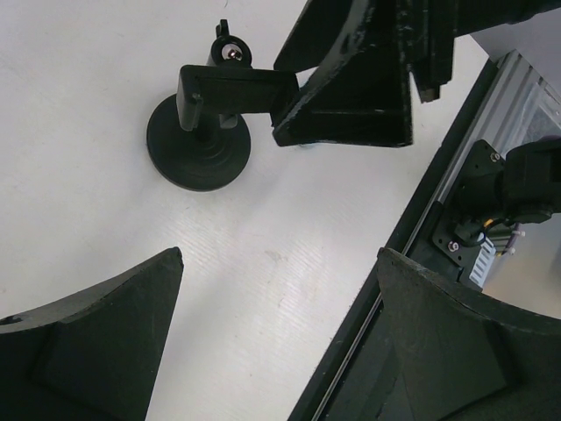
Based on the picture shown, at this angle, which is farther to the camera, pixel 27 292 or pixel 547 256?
pixel 547 256

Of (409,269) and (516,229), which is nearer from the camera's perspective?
(409,269)

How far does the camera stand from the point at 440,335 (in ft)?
0.295

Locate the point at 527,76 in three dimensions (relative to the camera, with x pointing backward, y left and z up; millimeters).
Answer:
(-597, -429, 244)

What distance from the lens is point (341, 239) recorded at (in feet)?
1.402

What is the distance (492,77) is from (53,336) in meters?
0.702

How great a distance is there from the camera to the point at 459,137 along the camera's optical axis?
52.6cm

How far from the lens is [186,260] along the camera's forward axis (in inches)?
14.14

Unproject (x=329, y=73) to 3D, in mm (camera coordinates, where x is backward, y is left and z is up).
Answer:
(-165, -22, 69)

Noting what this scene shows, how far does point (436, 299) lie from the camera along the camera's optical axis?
0.303 ft

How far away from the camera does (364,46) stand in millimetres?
146

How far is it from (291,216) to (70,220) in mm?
229

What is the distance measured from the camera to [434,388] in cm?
9.4

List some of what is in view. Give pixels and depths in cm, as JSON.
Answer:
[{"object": "stand", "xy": [200, 149], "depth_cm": 36.6}]

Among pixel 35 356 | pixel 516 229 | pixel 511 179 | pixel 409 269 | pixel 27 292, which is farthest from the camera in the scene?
pixel 516 229

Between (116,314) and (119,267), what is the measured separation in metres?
0.272

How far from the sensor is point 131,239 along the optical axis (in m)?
0.343

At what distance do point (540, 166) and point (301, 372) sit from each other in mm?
352
